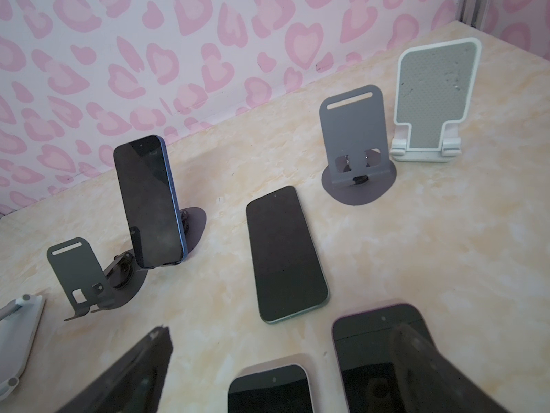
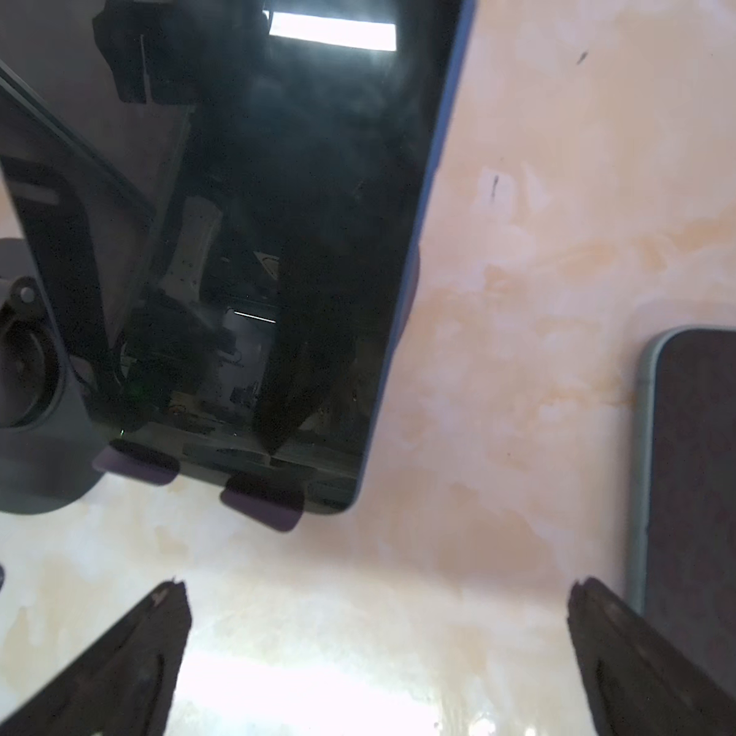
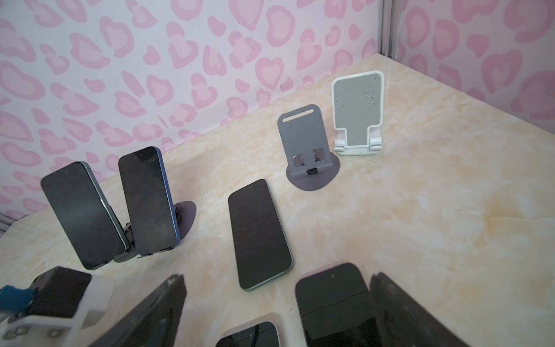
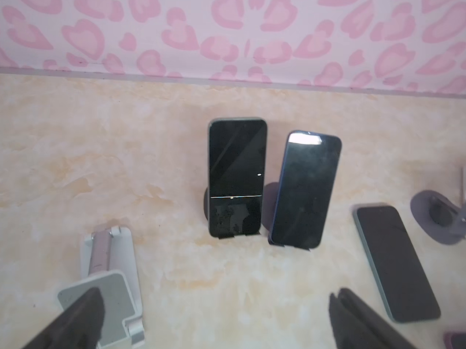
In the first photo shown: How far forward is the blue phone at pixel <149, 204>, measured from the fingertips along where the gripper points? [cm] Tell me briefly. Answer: 19.3 centimetres more.
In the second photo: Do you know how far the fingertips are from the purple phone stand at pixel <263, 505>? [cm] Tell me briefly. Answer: The purple phone stand at pixel <263, 505> is 3.5 centimetres away.
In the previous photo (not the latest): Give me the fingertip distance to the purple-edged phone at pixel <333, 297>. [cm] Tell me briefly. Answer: 12.9 centimetres, roughly.
